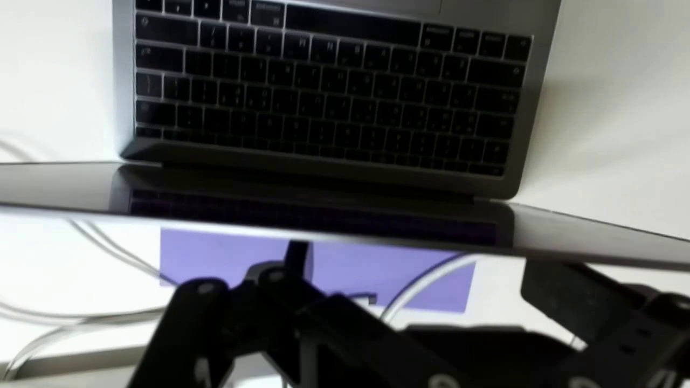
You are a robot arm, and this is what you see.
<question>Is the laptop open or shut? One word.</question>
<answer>Open</answer>
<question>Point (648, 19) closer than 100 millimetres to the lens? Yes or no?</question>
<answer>No.</answer>
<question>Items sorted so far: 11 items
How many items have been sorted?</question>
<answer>11 items</answer>
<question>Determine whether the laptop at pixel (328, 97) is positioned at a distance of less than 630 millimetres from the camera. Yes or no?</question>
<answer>Yes.</answer>
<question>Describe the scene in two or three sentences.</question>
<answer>An open laptop with a black keyboard appears upside down on a white surface, with the thin edge of its screen crossing the view. Beyond it lie a flat purple sheet and some pale cables. Dark gripper parts fill the bottom of the view.</answer>
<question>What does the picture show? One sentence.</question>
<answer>A robot's or gripper's camera looks down on a grey laptop, a purple sheet and some cables on a white surface.</answer>
